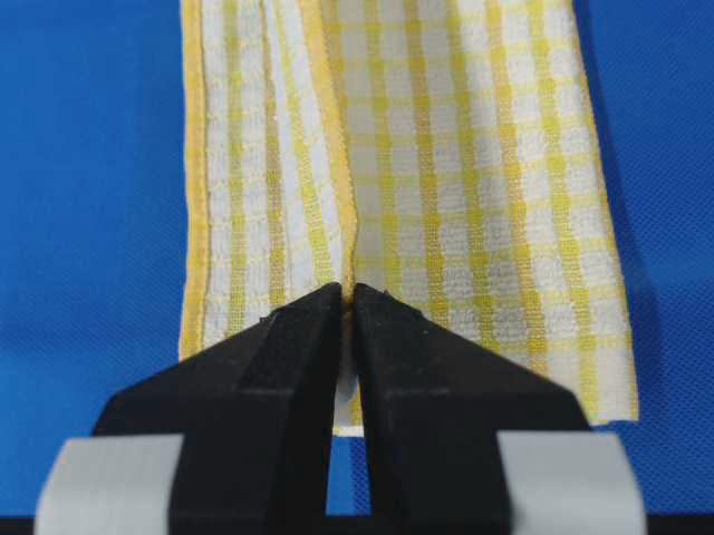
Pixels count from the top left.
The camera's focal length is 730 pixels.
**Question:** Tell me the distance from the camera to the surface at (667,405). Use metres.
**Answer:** Roughly 0.190 m.

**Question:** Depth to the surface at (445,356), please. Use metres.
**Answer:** Roughly 0.099 m.

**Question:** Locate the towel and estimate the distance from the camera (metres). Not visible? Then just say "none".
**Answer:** (469,190), 0.208 m

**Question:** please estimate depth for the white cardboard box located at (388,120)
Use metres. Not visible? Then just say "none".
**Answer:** none

